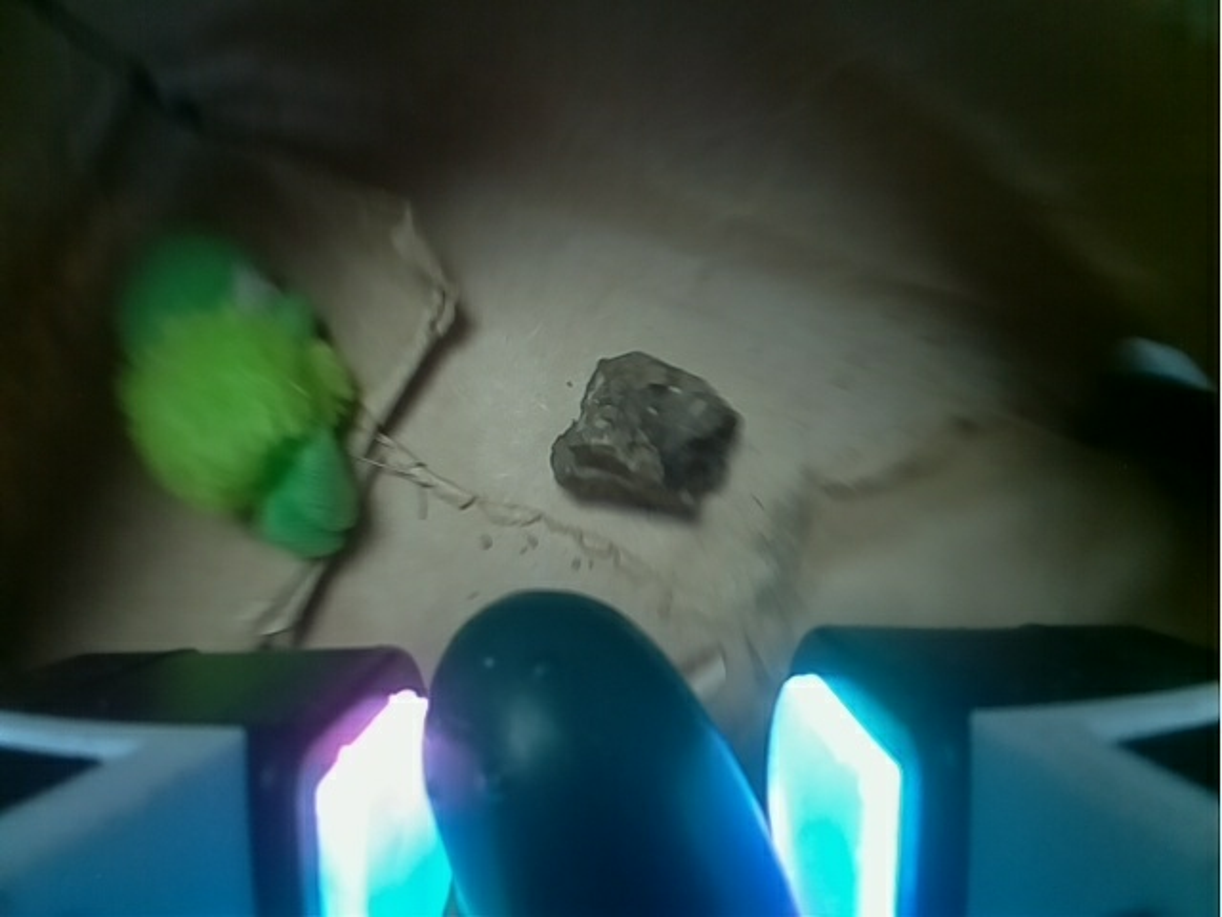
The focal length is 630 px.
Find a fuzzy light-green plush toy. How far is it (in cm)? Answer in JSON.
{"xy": [235, 396], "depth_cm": 11.9}
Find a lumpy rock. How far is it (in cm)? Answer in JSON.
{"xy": [652, 438], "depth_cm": 12.1}
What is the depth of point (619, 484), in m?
0.128
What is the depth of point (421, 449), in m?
0.150
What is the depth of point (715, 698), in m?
0.137
